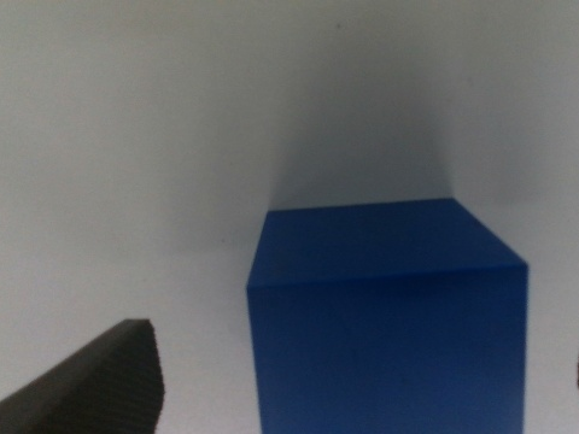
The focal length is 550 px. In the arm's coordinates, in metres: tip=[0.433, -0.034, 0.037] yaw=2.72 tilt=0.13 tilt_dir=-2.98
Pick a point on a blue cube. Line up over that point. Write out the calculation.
Blue cube: pixel (385, 316)
Spot straight below the gripper: (364, 359)
Offset right in the picture ≈ 0.004 m
Offset up in the picture ≈ 0.014 m
Picture right, in the arm's axes = (cos(yaw), sin(yaw)) = (cos(2.72), sin(2.72)) = (-0.912, 0.409)
Picture up, in the arm's axes = (-sin(yaw), cos(yaw)) = (-0.409, -0.912)
Move = offset right × picture right + offset up × picture up = 0.004 × (-0.912, 0.409) + 0.014 × (-0.409, -0.912) = (-0.009, -0.011) m
Target = tip + move = (0.433, -0.034) + (-0.009, -0.011) = (0.424, -0.045) m
Length of the move = √((-0.009)² + (-0.011)²) = 0.014 m
Lined up to begin with (within 0.02 m)? 0.014 < 0.02, so yes
